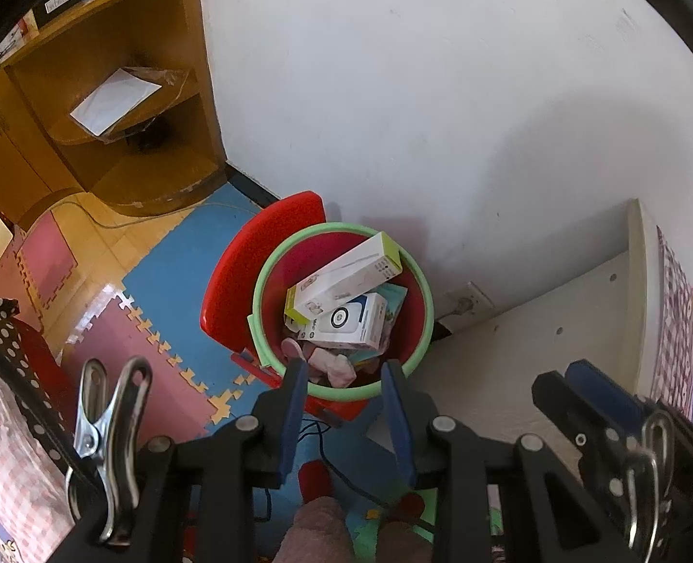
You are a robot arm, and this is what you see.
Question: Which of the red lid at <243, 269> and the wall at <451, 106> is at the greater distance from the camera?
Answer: red lid

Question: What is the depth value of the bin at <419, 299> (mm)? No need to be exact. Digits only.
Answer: 412

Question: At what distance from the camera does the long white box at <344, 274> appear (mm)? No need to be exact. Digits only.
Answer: 399

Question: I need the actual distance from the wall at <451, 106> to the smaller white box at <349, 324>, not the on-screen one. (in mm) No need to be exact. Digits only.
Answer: 337

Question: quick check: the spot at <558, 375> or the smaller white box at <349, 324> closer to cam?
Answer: spot at <558, 375>

